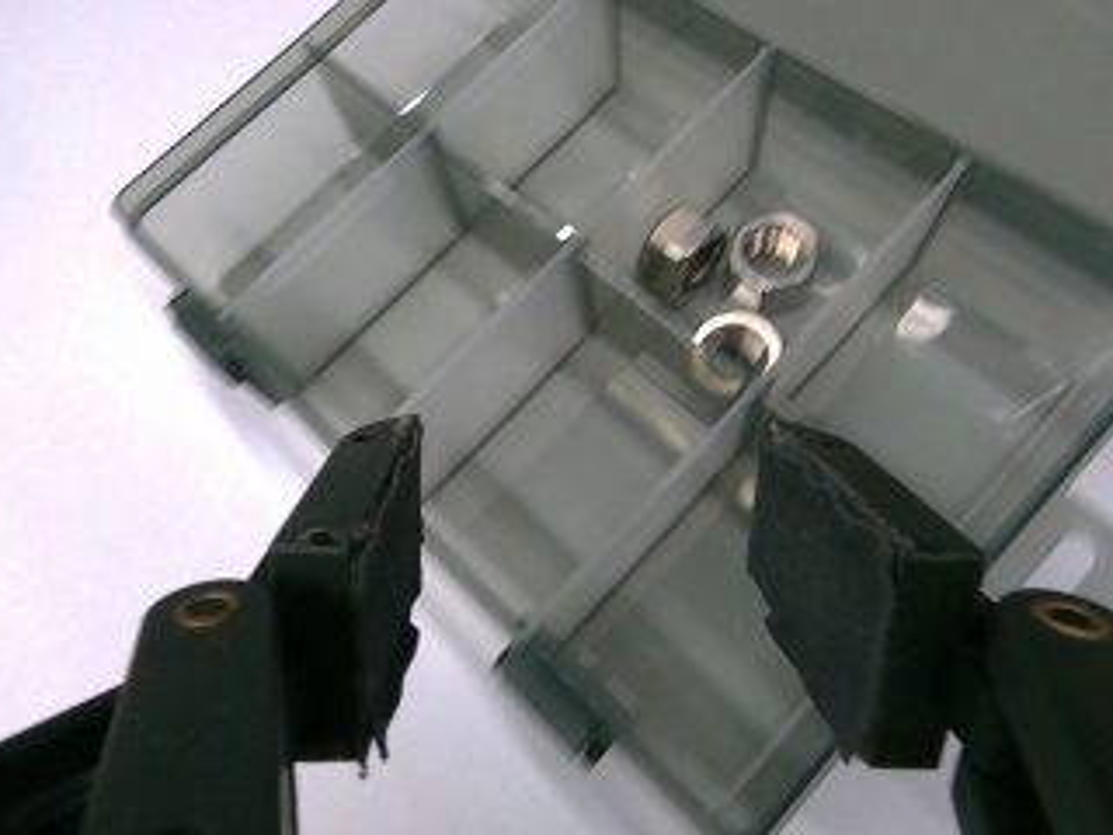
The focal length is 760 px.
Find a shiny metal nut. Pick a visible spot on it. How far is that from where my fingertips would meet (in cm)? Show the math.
Where the fingertips would meet: at (573, 461), depth ≈ 11.2 cm
Shiny metal nut: at (679, 259), depth ≈ 17.5 cm
Forward = object depth - fingertip depth = 17.5 - 11.2 = 6.3 cm
Right of the fingertips ≈ 3.0 cm
Down from the fingertips ≈ -4.3 cm
Distance = √(forward² + right² + down²) = √(6.3² + 3.0² + (-4.3)²) = 8.2 cm
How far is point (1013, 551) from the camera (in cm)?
15.9
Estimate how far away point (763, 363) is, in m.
0.176
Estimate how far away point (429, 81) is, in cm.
23.3
